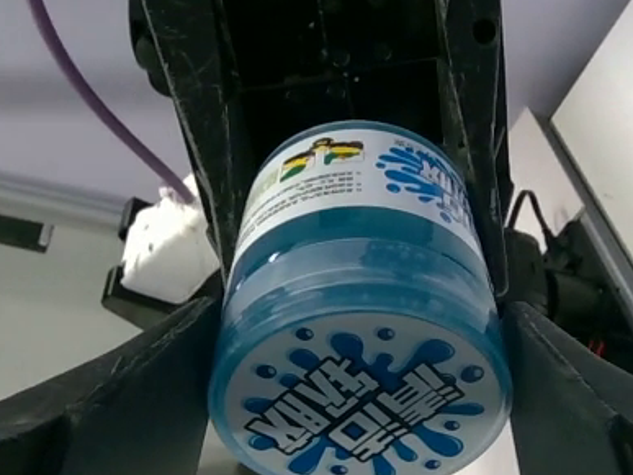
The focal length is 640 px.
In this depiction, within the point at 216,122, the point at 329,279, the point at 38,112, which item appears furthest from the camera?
the point at 38,112

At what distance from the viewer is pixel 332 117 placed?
0.769 ft

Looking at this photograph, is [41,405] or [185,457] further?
[185,457]

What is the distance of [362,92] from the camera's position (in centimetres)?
23.1

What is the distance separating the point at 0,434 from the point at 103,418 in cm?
1.5

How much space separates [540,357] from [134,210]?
1.523 feet

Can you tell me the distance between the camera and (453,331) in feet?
0.37

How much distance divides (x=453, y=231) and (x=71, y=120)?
79.8 cm

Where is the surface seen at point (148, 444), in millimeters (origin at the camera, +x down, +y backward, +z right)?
(32, -104, -26)

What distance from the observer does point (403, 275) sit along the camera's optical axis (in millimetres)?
116

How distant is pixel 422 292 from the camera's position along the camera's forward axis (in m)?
0.11

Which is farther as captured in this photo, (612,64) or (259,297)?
(612,64)

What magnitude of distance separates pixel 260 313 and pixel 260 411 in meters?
0.02

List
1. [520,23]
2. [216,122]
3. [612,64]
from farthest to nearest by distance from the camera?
[520,23], [612,64], [216,122]

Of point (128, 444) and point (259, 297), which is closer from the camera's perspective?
point (128, 444)

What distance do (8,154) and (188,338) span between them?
2.818 feet

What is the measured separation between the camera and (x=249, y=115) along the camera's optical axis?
236 millimetres

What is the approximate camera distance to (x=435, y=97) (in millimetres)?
231

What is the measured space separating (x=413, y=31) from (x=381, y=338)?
14.1 centimetres

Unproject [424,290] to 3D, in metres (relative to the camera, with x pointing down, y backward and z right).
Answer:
(0.010, -0.114, 0.020)

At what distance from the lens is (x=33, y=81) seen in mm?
803

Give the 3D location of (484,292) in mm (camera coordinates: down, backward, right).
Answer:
(11, -127, 34)

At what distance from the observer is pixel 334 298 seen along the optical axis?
0.370 ft
